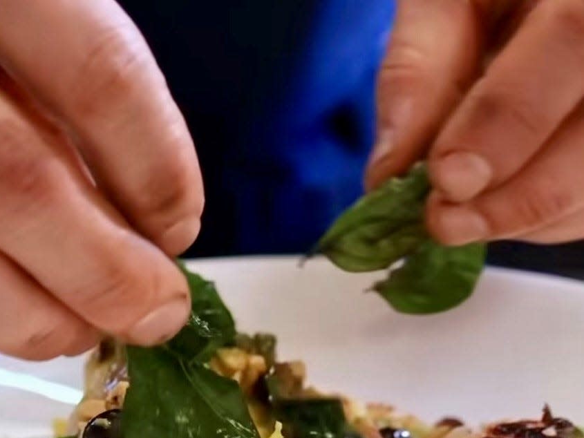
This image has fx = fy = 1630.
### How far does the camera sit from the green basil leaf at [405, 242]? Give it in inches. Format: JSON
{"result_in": 17}

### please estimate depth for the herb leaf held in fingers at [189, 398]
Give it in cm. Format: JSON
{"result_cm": 36}

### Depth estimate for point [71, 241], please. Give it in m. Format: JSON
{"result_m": 0.31}

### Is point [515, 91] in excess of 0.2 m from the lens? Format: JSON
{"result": true}

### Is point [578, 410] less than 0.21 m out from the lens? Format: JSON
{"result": false}

